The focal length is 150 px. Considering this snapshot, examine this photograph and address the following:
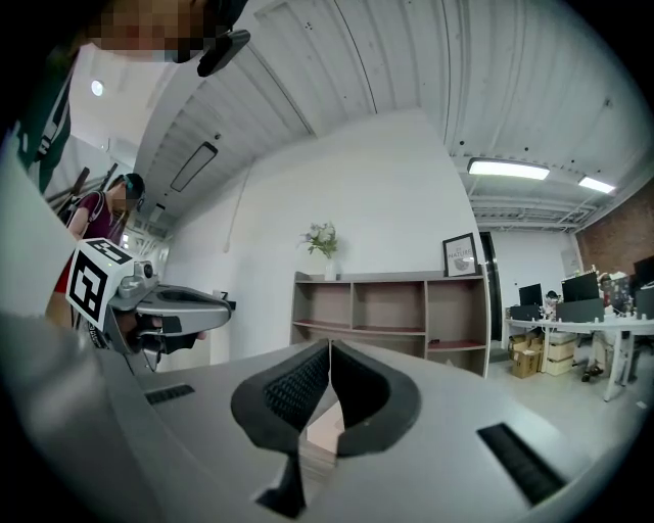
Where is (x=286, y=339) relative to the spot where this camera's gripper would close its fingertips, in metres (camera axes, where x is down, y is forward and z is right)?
(0.449, 0.821, -0.275)

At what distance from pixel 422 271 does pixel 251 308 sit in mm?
1200

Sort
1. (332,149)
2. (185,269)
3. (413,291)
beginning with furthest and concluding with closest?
(185,269)
(332,149)
(413,291)

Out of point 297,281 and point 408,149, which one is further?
point 408,149

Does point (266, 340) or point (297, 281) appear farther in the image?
point (266, 340)

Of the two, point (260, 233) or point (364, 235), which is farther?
point (260, 233)

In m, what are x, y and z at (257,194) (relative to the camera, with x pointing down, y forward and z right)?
(-0.746, 1.522, -0.798)

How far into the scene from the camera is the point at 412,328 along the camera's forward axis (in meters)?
0.656

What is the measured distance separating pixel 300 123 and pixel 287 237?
1.463m

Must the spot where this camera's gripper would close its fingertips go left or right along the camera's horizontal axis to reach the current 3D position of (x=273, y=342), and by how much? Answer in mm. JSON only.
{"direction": "left", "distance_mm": 383}

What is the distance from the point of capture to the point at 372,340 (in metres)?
0.720

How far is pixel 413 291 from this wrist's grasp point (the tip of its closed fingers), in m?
0.753

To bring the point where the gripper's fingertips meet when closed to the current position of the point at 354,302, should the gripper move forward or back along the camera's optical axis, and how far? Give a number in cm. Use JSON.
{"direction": "forward", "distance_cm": 60.5}

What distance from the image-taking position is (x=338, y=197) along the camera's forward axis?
1.063 m

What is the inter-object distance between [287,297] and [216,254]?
122.0 cm

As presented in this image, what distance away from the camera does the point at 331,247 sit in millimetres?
853

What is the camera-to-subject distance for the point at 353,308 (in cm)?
69.7

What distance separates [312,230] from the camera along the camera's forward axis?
82.4 centimetres

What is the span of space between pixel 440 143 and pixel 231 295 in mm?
2162

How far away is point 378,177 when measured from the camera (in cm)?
98.0

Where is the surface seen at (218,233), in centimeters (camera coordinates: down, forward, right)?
(-36.6, 167.4, -139.8)

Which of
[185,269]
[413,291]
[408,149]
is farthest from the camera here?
[185,269]

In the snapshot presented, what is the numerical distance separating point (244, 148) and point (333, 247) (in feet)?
6.849

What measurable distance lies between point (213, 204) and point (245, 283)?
1.792 m

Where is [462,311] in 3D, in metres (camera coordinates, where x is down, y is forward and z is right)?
(0.236, 0.598, 0.643)

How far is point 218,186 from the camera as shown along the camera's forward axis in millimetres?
2197

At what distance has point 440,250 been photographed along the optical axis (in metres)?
0.714
